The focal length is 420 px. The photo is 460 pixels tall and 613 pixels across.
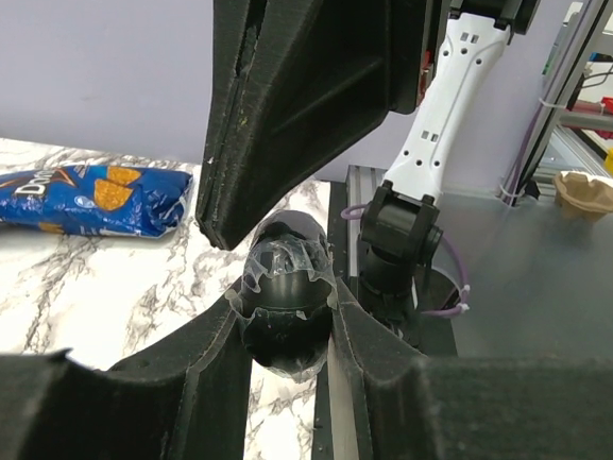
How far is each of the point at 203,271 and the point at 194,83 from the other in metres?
0.347

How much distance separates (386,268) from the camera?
1.645ft

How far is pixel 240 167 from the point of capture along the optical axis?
0.118 meters

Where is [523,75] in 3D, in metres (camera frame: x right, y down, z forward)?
(0.341, -0.243, 0.651)

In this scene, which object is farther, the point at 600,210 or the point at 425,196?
the point at 600,210

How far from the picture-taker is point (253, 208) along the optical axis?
131 mm

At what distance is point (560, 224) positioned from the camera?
0.719 metres

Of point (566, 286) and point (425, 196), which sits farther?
point (566, 286)

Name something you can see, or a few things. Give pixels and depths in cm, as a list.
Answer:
- charging case [285,316]: 10.2 cm

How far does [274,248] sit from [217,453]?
0.182 ft

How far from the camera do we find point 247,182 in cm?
12.2

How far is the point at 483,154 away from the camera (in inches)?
29.06

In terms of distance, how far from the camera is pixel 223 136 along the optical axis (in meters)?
0.120

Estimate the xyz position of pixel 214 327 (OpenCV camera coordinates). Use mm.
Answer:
(-22, 23, 97)

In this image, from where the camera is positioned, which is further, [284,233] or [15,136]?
[15,136]

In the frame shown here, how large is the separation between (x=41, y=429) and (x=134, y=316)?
0.479 metres

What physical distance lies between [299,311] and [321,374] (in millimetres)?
361

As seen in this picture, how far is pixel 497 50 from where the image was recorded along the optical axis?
1.354 feet
